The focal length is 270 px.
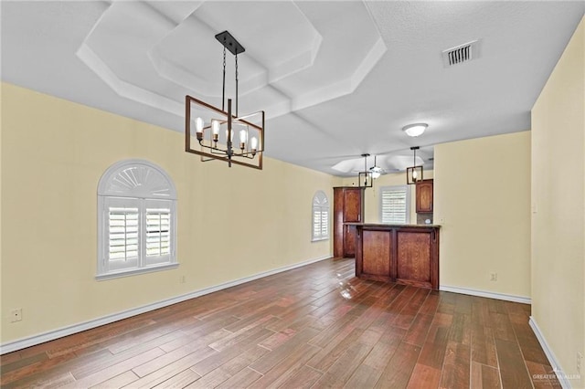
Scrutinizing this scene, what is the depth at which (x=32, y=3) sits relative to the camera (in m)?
1.72

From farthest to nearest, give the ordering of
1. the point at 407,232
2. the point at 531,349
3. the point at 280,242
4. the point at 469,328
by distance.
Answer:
the point at 280,242 → the point at 407,232 → the point at 469,328 → the point at 531,349

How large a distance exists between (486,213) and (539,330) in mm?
2025

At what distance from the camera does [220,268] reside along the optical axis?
4.80 m

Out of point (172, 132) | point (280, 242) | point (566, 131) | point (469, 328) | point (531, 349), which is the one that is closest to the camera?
point (566, 131)

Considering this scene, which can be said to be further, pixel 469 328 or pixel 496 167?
pixel 496 167

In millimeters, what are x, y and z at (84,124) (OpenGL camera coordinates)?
(-2512, 845, -3207)

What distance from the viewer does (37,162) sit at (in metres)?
2.85

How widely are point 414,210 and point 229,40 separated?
679 cm

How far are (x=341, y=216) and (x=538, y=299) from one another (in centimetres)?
556

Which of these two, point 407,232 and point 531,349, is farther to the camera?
point 407,232

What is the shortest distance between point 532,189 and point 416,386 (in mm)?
2669

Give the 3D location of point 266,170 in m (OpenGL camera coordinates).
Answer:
(-0.58, 0.54, -5.90)

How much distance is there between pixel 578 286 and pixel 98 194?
4.68 meters

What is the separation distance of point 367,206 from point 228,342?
20.9 feet

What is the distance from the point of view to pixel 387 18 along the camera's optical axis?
1.80m

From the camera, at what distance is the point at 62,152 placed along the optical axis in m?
3.03

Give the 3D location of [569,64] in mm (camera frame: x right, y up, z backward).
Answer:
(2108, 990, -2018)

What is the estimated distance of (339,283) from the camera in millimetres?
5176

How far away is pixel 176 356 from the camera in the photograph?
2562 mm

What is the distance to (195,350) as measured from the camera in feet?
8.78

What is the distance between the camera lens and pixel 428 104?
3152 mm

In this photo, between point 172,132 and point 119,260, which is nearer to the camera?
point 119,260
